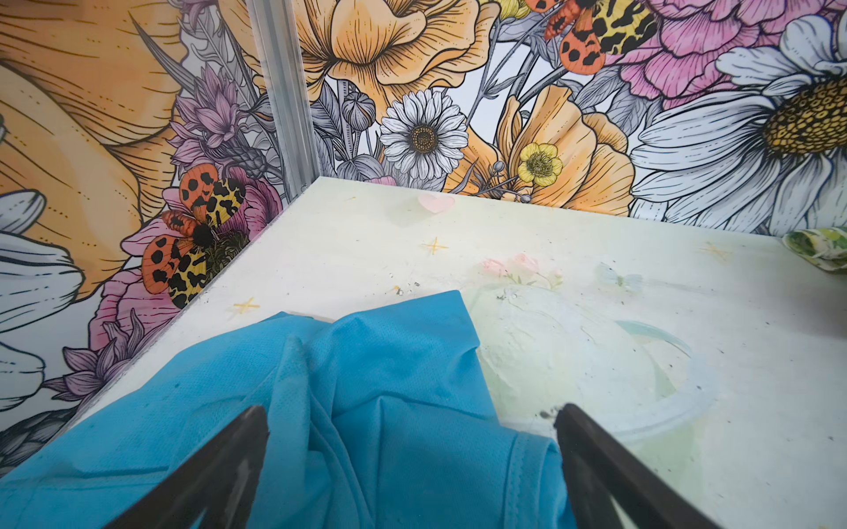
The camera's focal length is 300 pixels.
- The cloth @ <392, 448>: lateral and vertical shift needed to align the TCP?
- I'd say 9 millimeters to the left and 65 millimeters down.
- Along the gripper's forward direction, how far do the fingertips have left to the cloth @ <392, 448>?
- 34 millimeters more.
